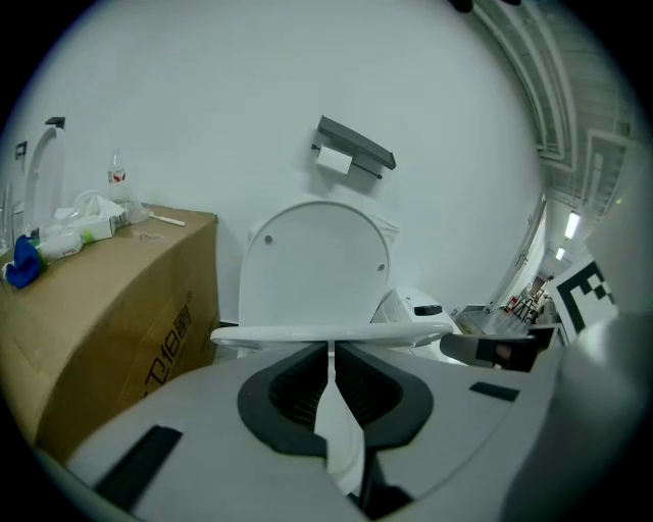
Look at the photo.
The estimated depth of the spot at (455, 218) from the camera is 74.4 centimeters.
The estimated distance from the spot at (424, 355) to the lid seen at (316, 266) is 57.6 centimeters.
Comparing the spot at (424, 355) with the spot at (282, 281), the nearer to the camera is the spot at (282, 281).
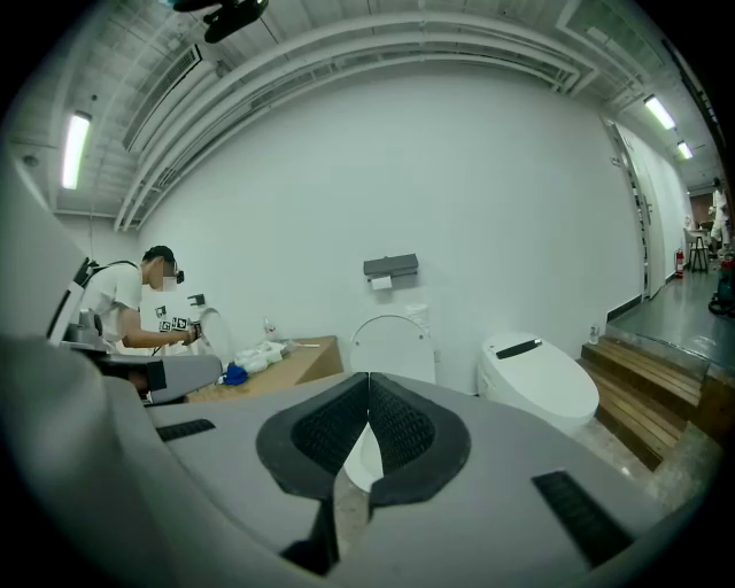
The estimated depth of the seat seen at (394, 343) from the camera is 71.8 centimeters.
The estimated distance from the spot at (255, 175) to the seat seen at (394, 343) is 151.2 centimeters.
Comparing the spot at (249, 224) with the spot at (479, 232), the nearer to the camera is the spot at (479, 232).
